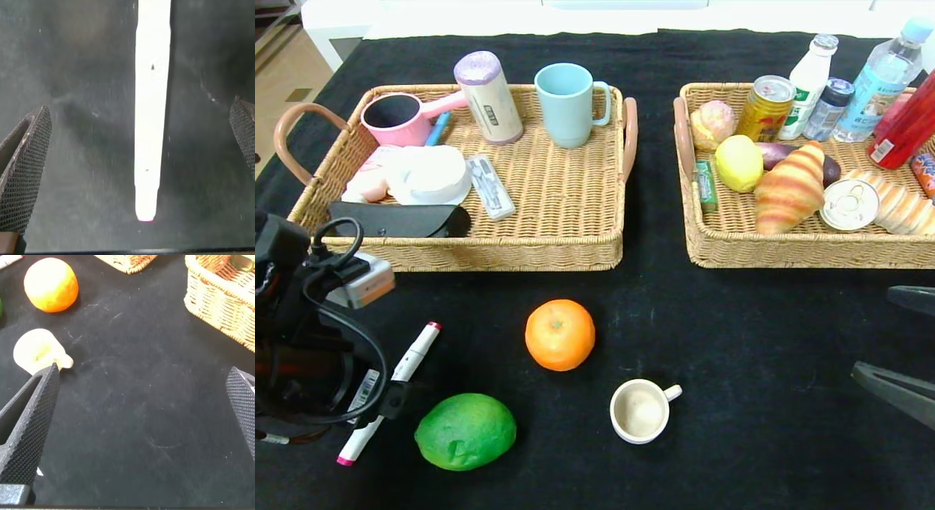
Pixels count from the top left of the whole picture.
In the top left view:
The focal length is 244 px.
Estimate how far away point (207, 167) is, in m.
0.156
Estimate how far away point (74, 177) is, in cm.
16.4
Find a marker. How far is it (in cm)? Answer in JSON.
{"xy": [151, 97], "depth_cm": 13.0}
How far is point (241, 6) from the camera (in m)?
0.112
